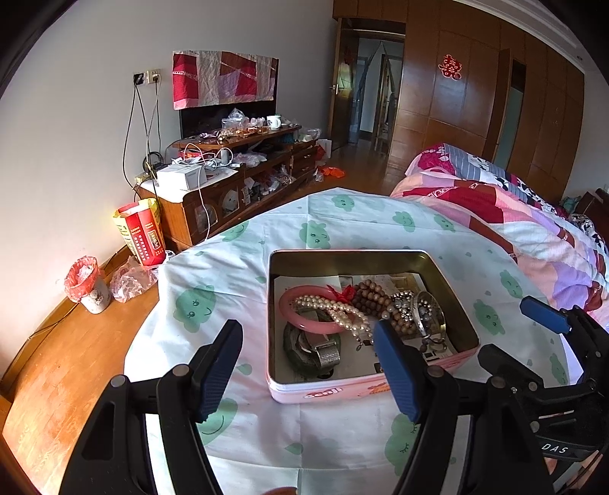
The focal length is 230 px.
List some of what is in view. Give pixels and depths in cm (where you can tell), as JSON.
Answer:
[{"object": "pink bangle", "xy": [286, 305]}, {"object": "round tabletop", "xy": [236, 274], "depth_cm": 27.2}, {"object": "watch", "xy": [324, 348], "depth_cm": 17.1}, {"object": "tin", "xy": [327, 388], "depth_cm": 15.3}, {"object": "pearl string", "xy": [335, 310]}]

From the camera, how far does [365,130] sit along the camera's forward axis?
14.424 feet

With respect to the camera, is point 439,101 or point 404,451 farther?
point 439,101

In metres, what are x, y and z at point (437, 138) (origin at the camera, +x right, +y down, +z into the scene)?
(1.615, -1.530, 2.275)

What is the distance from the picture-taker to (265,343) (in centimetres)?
21.2

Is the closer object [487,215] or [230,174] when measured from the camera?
[487,215]

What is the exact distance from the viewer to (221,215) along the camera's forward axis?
3.910 ft

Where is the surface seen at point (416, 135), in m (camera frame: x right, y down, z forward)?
(1.380, -1.589, 2.394)

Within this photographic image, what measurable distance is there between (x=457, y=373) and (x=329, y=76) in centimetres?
322.6

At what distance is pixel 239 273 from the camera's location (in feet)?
0.901

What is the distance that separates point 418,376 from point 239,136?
138.1cm

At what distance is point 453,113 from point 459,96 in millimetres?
255

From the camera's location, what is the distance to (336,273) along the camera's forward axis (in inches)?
11.35

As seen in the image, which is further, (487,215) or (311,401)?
(487,215)

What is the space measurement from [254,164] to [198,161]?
1.088 ft

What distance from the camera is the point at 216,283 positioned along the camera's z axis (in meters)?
0.255

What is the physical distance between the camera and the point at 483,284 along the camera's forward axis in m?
0.293

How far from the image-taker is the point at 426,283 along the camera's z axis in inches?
10.94
